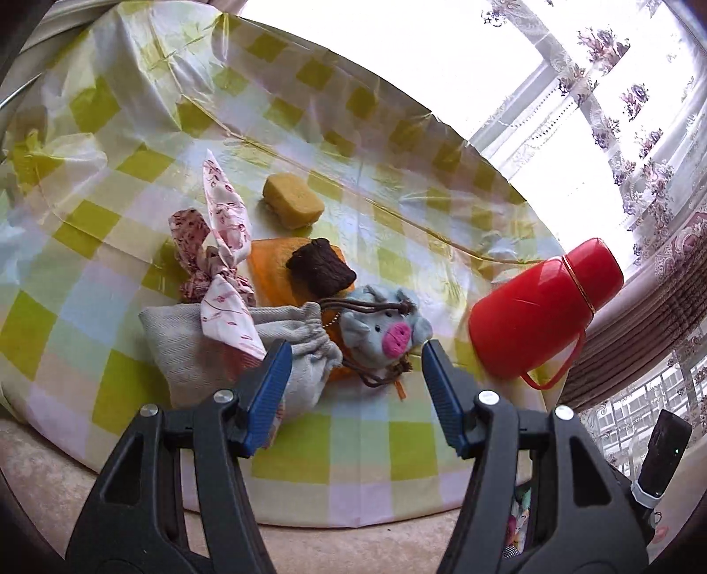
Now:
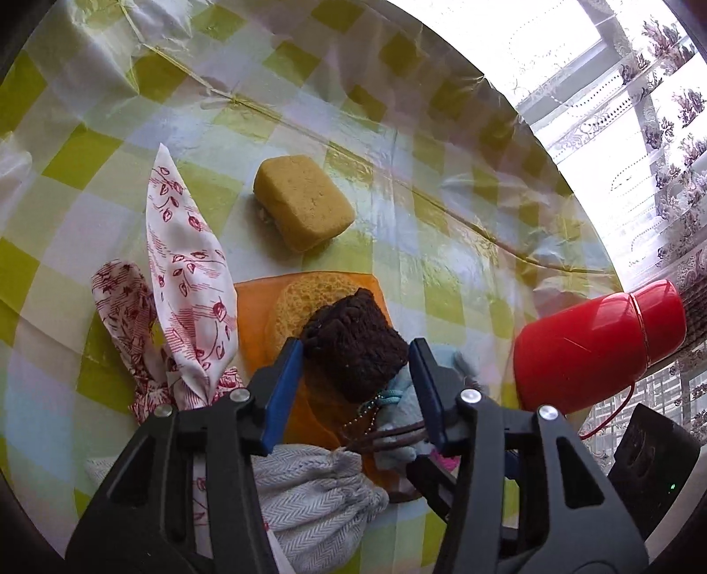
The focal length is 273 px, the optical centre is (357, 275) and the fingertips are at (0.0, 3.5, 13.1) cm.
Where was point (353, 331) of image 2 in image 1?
[319, 251]
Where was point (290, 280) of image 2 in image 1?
[284, 240]
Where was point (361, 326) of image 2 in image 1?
[323, 251]
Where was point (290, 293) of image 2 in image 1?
[284, 244]
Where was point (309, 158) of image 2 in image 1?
[296, 176]
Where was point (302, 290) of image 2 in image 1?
[290, 244]
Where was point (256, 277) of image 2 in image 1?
[264, 238]
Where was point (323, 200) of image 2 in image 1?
[305, 197]
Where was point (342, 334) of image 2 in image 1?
[312, 251]
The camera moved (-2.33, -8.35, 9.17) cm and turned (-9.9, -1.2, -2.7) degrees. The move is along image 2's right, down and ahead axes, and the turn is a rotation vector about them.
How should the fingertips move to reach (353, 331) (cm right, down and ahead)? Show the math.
Match in image 1: (319, 251)
Lens distortion: small
Without the rotation = (319, 251) rotated by (9.9, 1.2, 2.7) degrees = (326, 201)
Parallax in y = 201 - 331 = -130 px
Pixels from centre = 201 - 275 = -74 px
Depth = (focal length · move down - pixels from centre · move ahead) / parallax = (273 · (-8.35) - (-74) · 9.17) / (-130) = (-2279.55 - (-678.58)) / (-130) = -1600.97 / (-130) = 12.3 cm
Right of the camera = (x - centre x) · depth / focal length = (353 - 357) · 12.3 / 273 = -0.2 cm
Down from the camera = (y - centre y) · depth / focal length = (331 - 275) · 12.3 / 273 = 2.5 cm
From the fingertips = (right, down, depth) - fingertips = (-0.2, 2.5, 12.3) - (0.0, 3.5, 13.1) = (-0.2, -1.0, -0.8) cm
Between the fingers? maybe
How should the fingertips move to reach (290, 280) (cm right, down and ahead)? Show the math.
Match in image 1: (284, 240)
Lens distortion: small
Without the rotation = (284, 240) rotated by (9.9, 1.2, 2.7) degrees = (290, 187)
Parallax in y = 187 - 280 = -93 px
Pixels from centre = 187 - 275 = -88 px
Depth = (focal length · move down - pixels from centre · move ahead) / parallax = (273 · (-8.35) - (-88) · 9.17) / (-93) = (-2279.55 - (-806.96)) / (-93) = -1472.59 / (-93) = 15.8 cm
Right of the camera = (x - centre x) · depth / focal length = (290 - 357) · 15.8 / 273 = -3.9 cm
Down from the camera = (y - centre y) · depth / focal length = (280 - 275) · 15.8 / 273 = 0.3 cm
From the fingertips = (right, down, depth) - fingertips = (-3.9, 0.3, 15.8) - (0.0, 3.5, 13.1) = (-3.9, -3.2, 2.7) cm
Between the fingers? no
